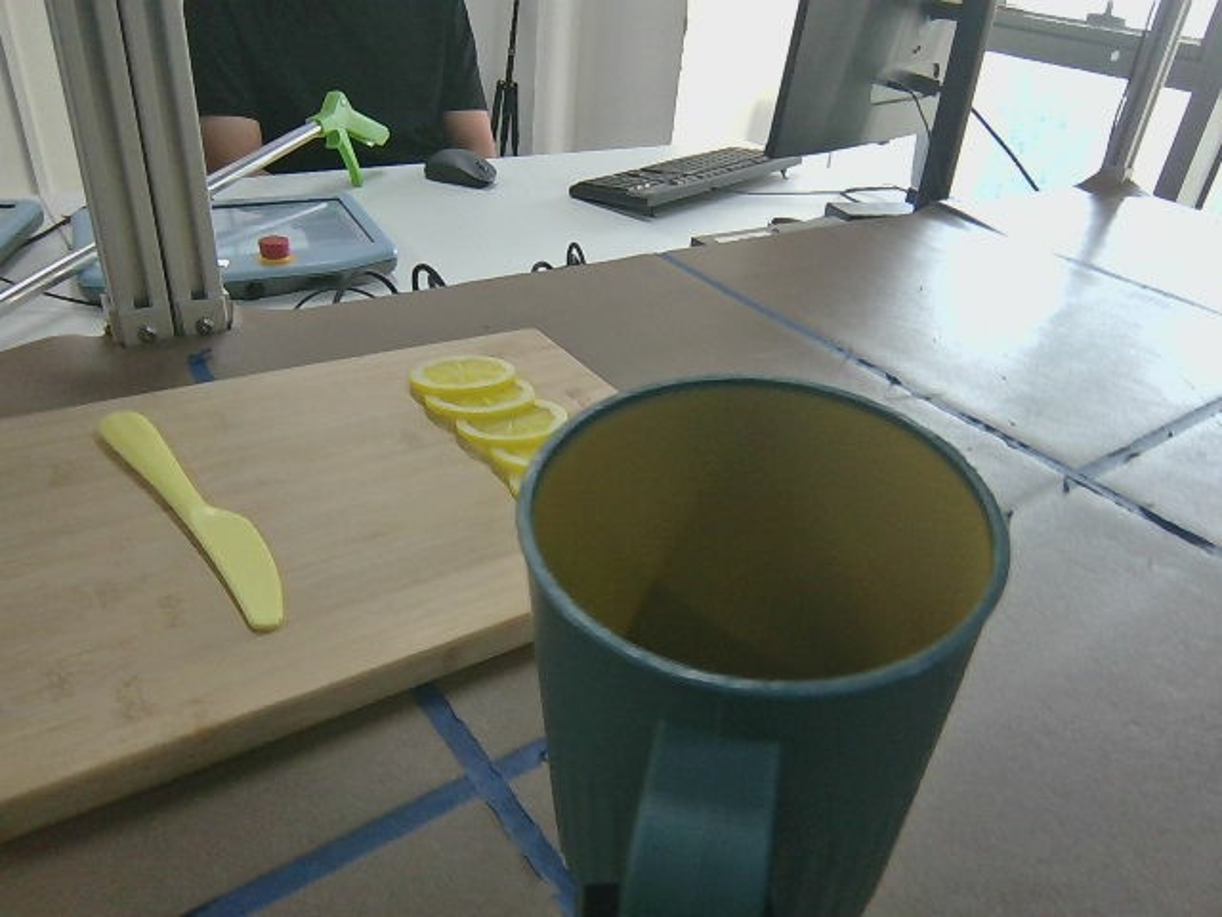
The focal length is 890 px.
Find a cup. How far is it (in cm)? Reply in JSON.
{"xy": [745, 721], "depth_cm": 12.1}
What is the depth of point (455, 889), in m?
0.265
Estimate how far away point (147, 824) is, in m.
0.272
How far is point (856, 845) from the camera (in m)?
0.141
